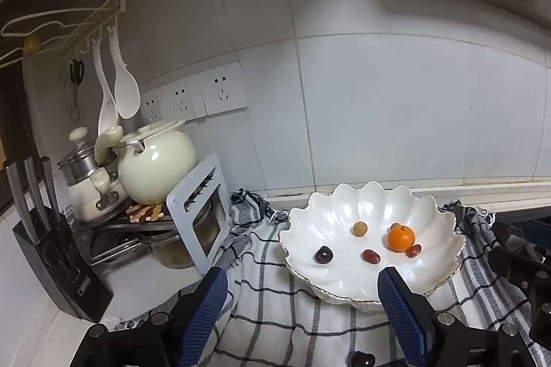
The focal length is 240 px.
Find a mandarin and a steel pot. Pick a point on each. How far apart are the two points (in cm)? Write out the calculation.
Mandarin: at (400, 238), depth ≈ 37.2 cm
Steel pot: at (202, 222), depth ≈ 42.4 cm
Offset in the image plane ≈ 34.5 cm
Depth offset = 42.4 − 37.2 = 5.2 cm
Distance = √(offset in the image plane² + depth offset²) = √(34.5² + 5.2²) = 34.9 cm
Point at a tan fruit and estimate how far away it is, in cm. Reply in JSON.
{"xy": [359, 229], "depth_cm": 42.7}
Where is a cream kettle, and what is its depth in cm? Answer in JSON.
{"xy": [156, 165], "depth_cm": 34.2}
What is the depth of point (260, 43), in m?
0.361
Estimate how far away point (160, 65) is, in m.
0.381
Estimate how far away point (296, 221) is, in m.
0.411
